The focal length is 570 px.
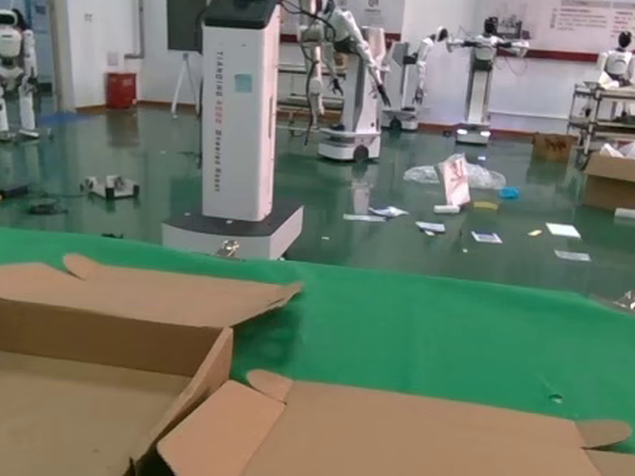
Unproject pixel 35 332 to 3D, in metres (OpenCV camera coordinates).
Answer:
(-0.259, 0.087, 0.522)

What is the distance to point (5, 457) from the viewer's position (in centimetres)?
39.4

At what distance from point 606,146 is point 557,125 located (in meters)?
1.69

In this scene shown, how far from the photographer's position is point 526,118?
650.5 cm

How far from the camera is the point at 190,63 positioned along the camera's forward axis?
7264 mm

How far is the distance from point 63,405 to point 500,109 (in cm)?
670.0

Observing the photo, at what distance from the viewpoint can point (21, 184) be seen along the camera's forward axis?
4.24 metres

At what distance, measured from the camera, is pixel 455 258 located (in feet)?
10.62

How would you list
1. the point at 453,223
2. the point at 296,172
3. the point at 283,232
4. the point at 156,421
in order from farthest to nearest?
the point at 296,172
the point at 453,223
the point at 283,232
the point at 156,421

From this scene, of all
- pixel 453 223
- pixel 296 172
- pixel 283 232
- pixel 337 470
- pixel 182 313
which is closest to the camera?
pixel 337 470

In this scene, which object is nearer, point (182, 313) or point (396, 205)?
point (182, 313)

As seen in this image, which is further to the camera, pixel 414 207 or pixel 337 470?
pixel 414 207

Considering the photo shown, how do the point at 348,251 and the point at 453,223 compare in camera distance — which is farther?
the point at 453,223

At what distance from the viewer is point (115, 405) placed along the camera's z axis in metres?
0.46

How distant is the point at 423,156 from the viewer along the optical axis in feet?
19.55

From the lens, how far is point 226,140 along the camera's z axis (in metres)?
2.59

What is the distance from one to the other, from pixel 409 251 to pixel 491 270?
480mm

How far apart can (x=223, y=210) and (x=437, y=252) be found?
132.7 cm

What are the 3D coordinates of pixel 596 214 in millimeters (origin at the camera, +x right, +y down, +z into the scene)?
(2139, -178, 4338)

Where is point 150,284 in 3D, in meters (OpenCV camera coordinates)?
(-0.198, 0.056, 0.681)

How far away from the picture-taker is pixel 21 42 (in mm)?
5638

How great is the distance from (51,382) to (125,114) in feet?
25.03

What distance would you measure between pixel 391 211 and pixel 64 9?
4.58 meters
